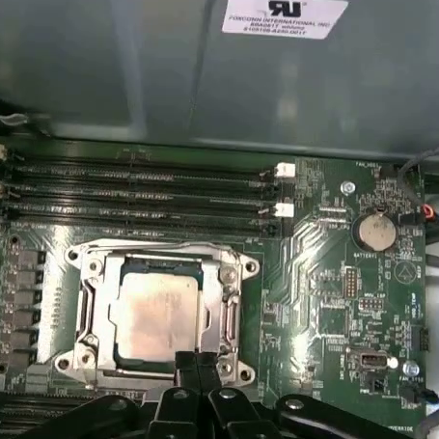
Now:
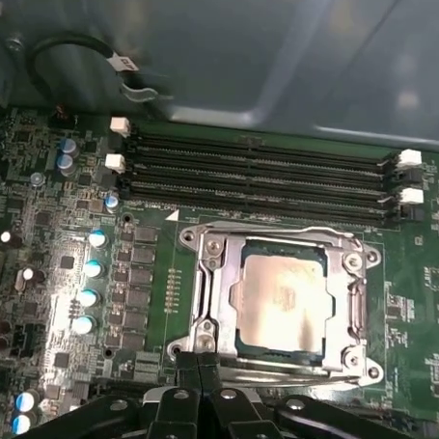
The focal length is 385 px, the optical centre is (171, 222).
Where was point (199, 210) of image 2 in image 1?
[83, 229]
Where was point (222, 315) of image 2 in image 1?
[102, 330]
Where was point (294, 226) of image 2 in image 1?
[176, 240]
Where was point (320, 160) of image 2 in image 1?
[203, 172]
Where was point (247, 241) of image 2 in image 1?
[127, 259]
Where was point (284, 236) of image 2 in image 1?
[163, 252]
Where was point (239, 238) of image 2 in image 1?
[118, 257]
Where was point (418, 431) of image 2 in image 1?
hidden
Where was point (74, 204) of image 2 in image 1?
out of view
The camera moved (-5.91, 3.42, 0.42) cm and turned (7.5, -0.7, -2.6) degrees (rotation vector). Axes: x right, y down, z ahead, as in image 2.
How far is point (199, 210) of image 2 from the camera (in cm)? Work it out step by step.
Same point in image 1: (83, 229)
Lens distortion: small
With the camera's turn undone = (83, 229) rotated by (-7.5, 0.7, 2.6) degrees = (86, 276)
Shift in x = 86 - 199 = -113 px
Pixels from centre = 86 - 171 = -85 px
Depth = (focal length * move right - pixels from centre * move ahead) / shift = (385 * (-5.91) - (-85) * 0.42) / (-113) = (-2275.35 - (-35.7)) / (-113) = -2239.65 / (-113) = 19.8 cm
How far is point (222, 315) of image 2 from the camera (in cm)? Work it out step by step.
Same point in image 1: (102, 330)
Lens distortion: small
With the camera's turn undone = (102, 330) rotated by (-7.5, 0.7, 2.6) degrees = (98, 383)
Shift in x = 98 - 222 = -124 px
Pixels from centre = 98 - 171 = -73 px
Depth = (focal length * move right - pixels from centre * move ahead) / shift = (385 * (-5.91) - (-73) * 0.42) / (-124) = (-2275.35 - (-30.66)) / (-124) = -2244.69 / (-124) = 18.1 cm
